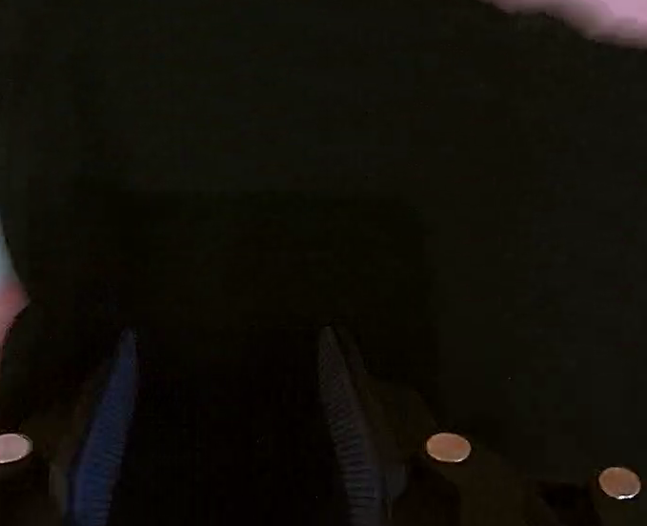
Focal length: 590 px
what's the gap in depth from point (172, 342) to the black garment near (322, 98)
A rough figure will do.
approximately 3 cm
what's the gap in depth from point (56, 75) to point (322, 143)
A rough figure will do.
approximately 2 cm
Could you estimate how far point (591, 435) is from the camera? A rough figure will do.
approximately 16 cm
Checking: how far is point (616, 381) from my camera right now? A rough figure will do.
approximately 17 cm
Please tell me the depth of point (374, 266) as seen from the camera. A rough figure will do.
approximately 15 cm
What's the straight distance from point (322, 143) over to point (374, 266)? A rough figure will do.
approximately 4 cm
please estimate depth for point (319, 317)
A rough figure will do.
approximately 14 cm
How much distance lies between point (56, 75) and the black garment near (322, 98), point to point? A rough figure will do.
approximately 8 cm
